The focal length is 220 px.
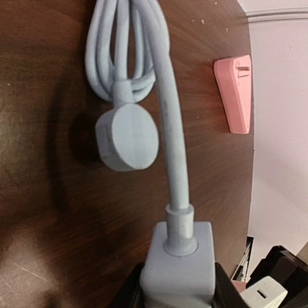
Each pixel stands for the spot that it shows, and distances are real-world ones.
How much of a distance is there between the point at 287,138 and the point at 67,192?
0.586 m

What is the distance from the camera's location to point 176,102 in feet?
0.255

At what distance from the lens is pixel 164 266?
0.074 metres

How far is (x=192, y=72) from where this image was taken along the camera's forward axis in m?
0.232

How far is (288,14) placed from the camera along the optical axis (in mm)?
447

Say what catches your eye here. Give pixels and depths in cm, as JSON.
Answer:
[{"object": "pale blue power strip", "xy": [179, 266], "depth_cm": 7.3}]

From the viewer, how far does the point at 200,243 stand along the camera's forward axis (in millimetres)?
84

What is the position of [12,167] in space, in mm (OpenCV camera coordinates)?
(-70, 6, 91)

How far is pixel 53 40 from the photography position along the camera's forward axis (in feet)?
0.334

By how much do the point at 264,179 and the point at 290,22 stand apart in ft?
1.596

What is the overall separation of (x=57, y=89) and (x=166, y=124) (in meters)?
0.071

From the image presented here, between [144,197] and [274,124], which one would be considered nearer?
[144,197]

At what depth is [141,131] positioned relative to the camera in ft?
0.389

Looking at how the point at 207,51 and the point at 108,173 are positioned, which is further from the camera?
the point at 207,51

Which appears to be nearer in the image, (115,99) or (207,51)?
(115,99)

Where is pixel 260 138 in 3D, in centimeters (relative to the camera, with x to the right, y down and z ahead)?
(30.5, -4.5, 56.6)

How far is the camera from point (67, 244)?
0.117 m

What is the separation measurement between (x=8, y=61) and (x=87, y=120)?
0.194ft
